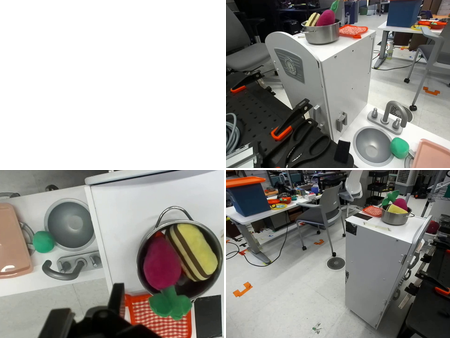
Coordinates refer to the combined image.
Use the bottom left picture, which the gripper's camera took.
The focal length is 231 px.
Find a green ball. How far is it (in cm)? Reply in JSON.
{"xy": [43, 241], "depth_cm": 68.4}
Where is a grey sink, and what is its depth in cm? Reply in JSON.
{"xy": [70, 222], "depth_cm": 75.7}
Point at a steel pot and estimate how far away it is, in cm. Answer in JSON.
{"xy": [194, 288], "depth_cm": 33.8}
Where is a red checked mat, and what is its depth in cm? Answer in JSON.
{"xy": [160, 323], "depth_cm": 40.3}
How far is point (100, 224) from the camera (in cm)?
35.3
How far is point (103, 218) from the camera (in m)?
0.351
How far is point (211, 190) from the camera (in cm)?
34.6
